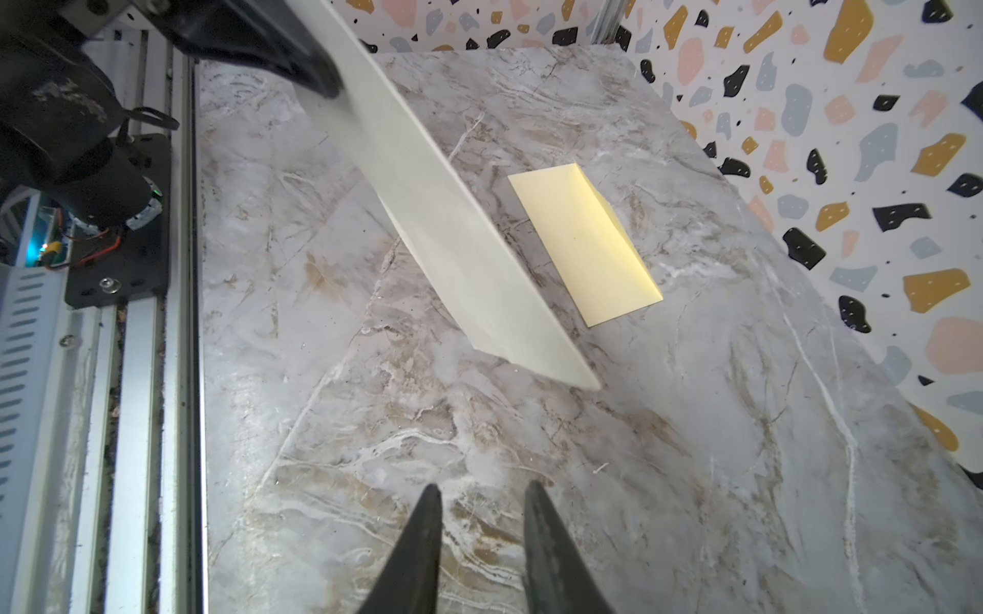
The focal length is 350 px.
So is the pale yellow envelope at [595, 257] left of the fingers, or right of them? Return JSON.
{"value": "right"}
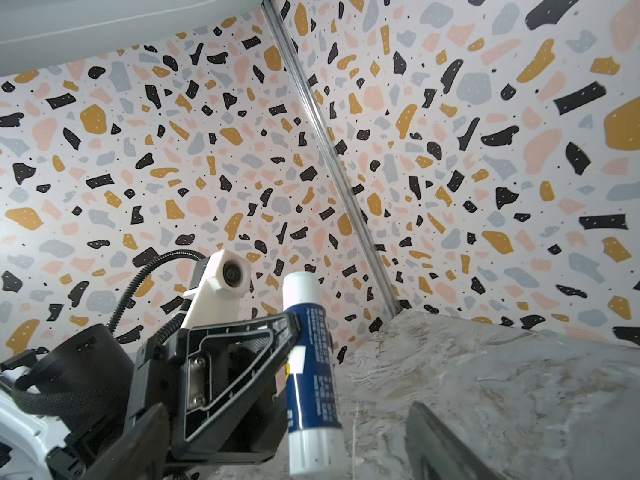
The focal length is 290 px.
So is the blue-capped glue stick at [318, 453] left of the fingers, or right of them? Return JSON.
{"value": "right"}
